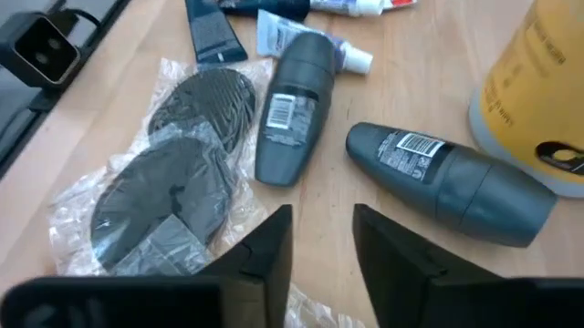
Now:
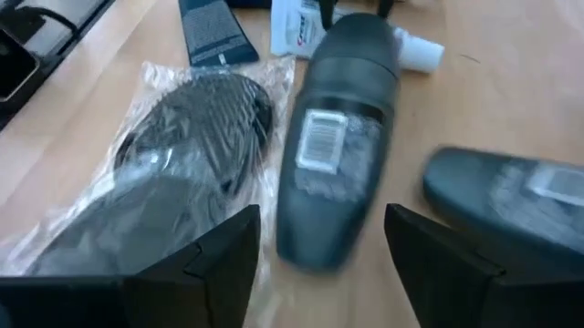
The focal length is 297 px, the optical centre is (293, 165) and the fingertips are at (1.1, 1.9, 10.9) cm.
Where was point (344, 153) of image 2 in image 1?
[293, 117]
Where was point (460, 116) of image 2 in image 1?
[380, 103]
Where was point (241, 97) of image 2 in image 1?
[234, 86]
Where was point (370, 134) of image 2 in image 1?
[309, 107]
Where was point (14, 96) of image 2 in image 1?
[64, 80]
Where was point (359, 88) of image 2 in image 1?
[305, 81]
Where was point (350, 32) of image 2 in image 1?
[303, 45]
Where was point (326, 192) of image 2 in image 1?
[282, 139]
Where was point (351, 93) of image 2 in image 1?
[301, 84]
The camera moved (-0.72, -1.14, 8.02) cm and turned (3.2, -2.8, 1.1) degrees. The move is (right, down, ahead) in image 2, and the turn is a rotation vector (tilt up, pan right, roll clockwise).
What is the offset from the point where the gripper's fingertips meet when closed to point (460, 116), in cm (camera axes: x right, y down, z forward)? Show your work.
Same point in image 1: (380, 103)
Lens distortion: small
Corrected for the turn = (380, 103) rotated by (-3.2, 2.8, -1.1) degrees = (394, 118)
Parallax in x = 394 − 460 = -66 px
Pixels from centre = 394 − 293 = 101 px
Depth = (focal length × move right − pixels from centre × move ahead) ÷ parallax = (297 × (-0.72) − 101 × 8.02) ÷ (-66) = (-213.84 − 810.02) ÷ (-66) = -1023.86 ÷ (-66) = 15.5 cm
Right of the camera = (x − centre x) × depth ÷ focal length = (460 − 293) × 15.5 ÷ 297 = 8.7 cm
Down from the camera = (y − centre y) × depth ÷ focal length = (116 − 165) × 15.5 ÷ 297 = -2.6 cm
From the fingertips = (right, down, depth) − fingertips = (8.7, -2.6, 15.5) − (1.1, 1.9, 10.9) = (7.6, -4.5, 4.6) cm
Between the fingers? no
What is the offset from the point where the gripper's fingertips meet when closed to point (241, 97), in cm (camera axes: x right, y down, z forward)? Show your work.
Same point in image 1: (234, 86)
Lens distortion: small
Corrected for the turn = (234, 86) rotated by (-3.2, 2.8, -1.1) degrees = (248, 105)
Parallax in y = 105 − 97 = 8 px, too small to triangulate
Depth by eye ≈ 16.6 cm
Right of the camera = (x − centre x) × depth ÷ focal length = (241 − 293) × 16.6 ÷ 297 = -2.9 cm
Down from the camera = (y − centre y) × depth ÷ focal length = (97 − 165) × 16.6 ÷ 297 = -3.8 cm
From the fingertips = (right, down, depth) − fingertips = (-2.9, -3.8, 16.6) − (1.1, 1.9, 10.9) = (-4.0, -5.7, 5.7) cm
Between the fingers? no
